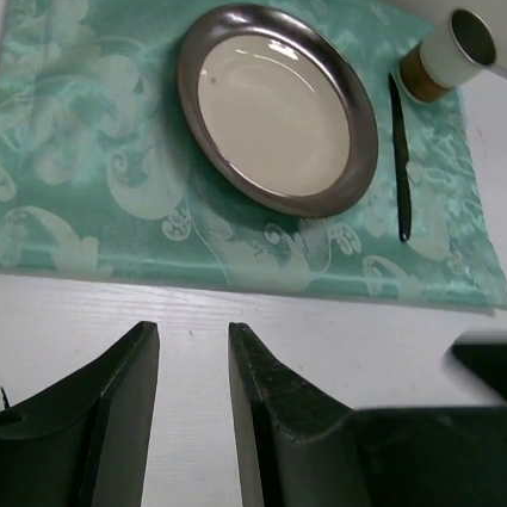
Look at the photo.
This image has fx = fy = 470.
Query: In the photo, does the fork appear to the left of the hand?
Result: yes
Query: What left-right shift would put the TCP in line with the plate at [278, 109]?
Result: Measured left/right from the fingertips, the plate sits 7.6 cm to the right.
Query: Distance from the jaw tips to the fork along the approach axis?
Result: The along-axis distance from the fingertips to the fork works out to 5.3 cm.
